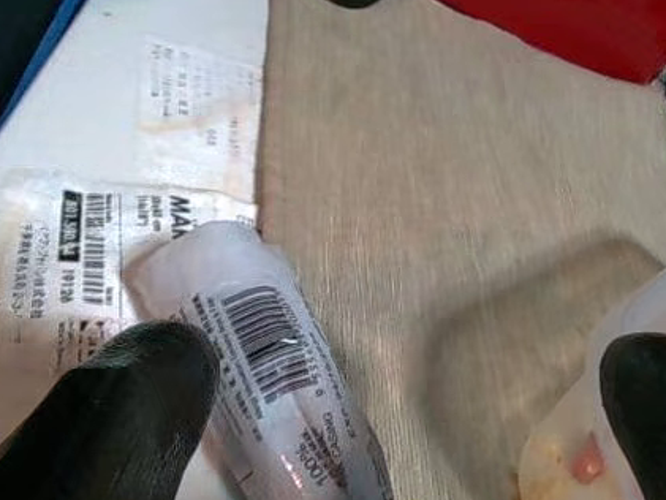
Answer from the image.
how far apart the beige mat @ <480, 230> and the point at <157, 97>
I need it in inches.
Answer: roughly 5.1 inches
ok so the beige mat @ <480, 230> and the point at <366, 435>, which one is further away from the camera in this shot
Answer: the beige mat @ <480, 230>
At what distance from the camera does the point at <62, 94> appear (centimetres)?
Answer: That's 20.9 centimetres.
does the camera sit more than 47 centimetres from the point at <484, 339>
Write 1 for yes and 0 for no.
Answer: 0
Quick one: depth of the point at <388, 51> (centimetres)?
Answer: The point at <388, 51> sits about 31.9 centimetres away.
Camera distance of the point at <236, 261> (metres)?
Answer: Its depth is about 0.159 metres.
